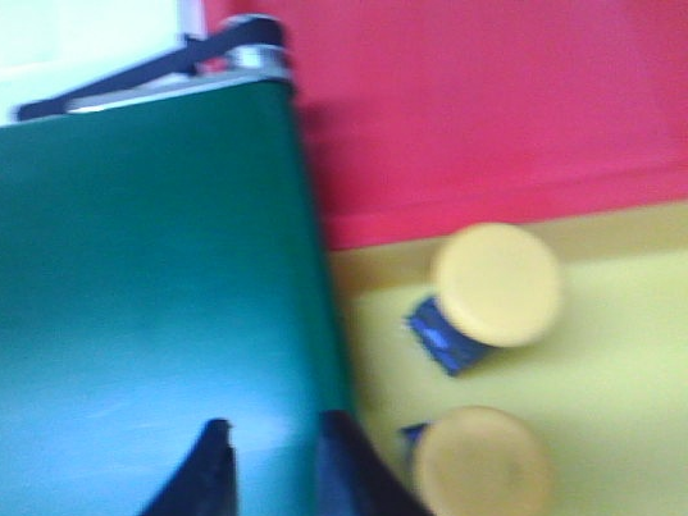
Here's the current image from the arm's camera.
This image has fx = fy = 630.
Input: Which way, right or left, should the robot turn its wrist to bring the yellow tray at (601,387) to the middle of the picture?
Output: Right
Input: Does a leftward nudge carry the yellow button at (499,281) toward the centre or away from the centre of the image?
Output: Toward the centre
